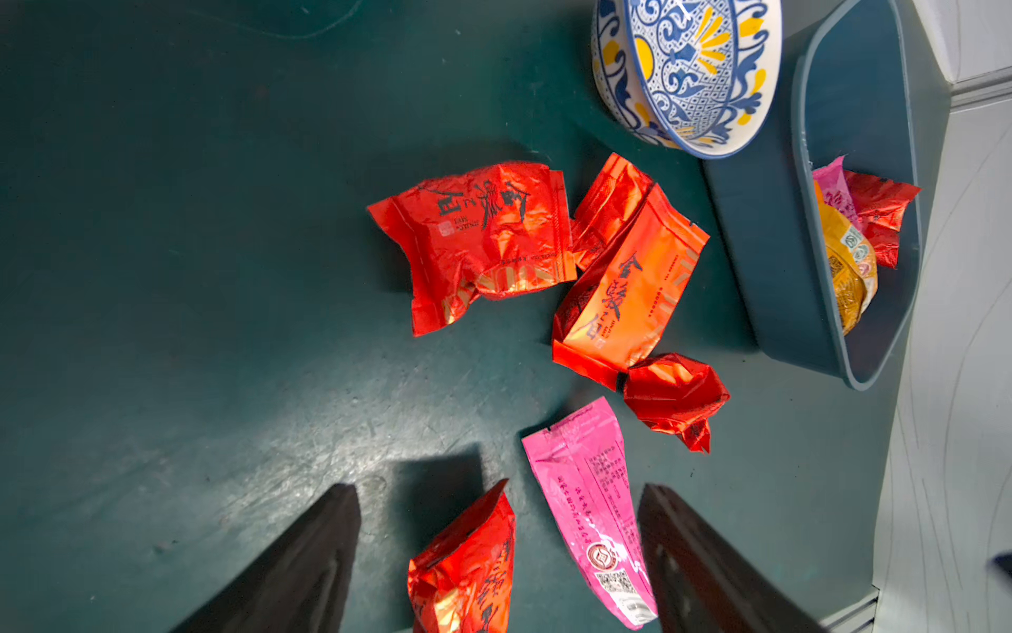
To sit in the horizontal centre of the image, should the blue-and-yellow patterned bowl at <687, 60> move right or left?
left

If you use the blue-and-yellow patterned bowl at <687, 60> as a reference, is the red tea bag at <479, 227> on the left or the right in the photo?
left

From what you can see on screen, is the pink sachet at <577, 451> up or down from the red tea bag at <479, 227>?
down

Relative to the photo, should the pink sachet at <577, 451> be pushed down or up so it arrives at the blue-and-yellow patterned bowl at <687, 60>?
up

